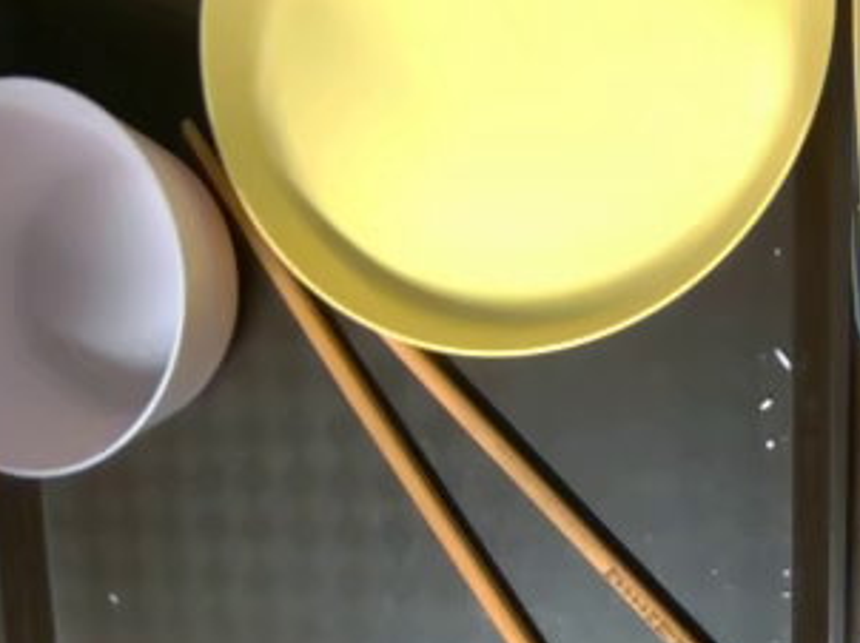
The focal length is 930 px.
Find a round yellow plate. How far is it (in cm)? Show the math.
Location: (514, 78)
Opposite edges: (215, 130), (804, 130)
Span in pixels = 804 - 215 = 589 px
Physical span ~ 17.7 cm
Distance from the camera = focal length * physical span / span in pixels = 930 * 17.7 / 589 = 27.9 cm
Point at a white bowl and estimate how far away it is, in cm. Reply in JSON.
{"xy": [52, 274], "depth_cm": 32.8}
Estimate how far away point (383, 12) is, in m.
0.282
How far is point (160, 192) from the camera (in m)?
0.261
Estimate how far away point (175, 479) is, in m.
0.326
